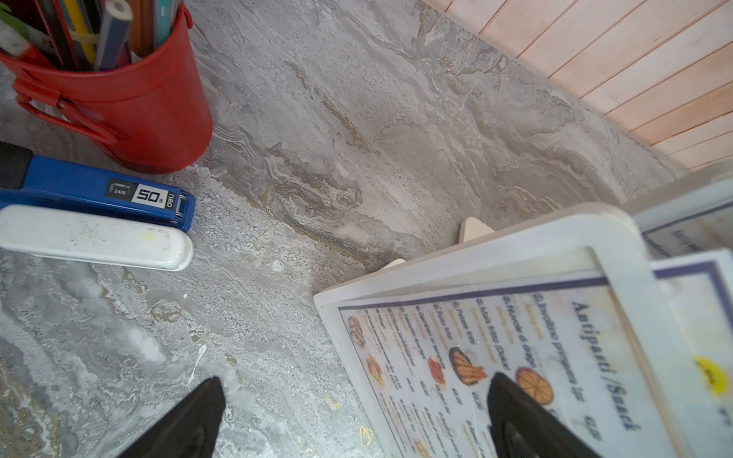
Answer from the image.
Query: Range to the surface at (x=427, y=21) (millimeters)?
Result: about 370mm
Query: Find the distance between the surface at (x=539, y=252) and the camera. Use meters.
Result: about 0.113m
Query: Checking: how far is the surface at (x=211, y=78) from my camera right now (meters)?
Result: about 0.255m
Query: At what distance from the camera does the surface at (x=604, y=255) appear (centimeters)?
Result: about 10.0cm
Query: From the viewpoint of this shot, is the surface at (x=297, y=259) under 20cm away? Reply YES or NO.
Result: NO
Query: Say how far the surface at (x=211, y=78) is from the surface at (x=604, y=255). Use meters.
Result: about 0.315m
